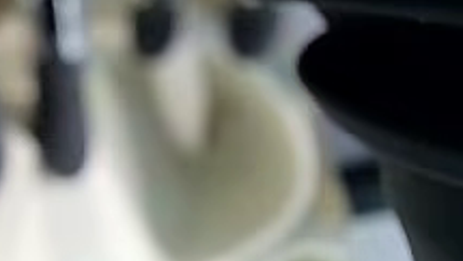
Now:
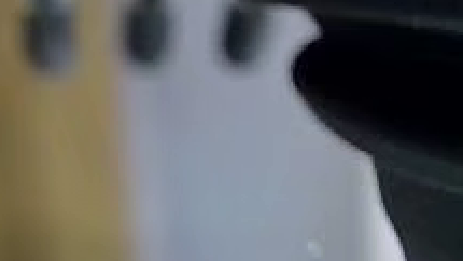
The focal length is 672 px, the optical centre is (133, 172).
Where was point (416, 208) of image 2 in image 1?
on the gripper
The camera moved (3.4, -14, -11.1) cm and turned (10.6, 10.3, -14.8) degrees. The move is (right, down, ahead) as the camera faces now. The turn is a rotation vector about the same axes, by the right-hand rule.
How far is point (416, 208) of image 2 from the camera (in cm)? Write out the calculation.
In image 1: it moves with the camera, so can't triangulate
Depth by eye ≈ 9.2 cm
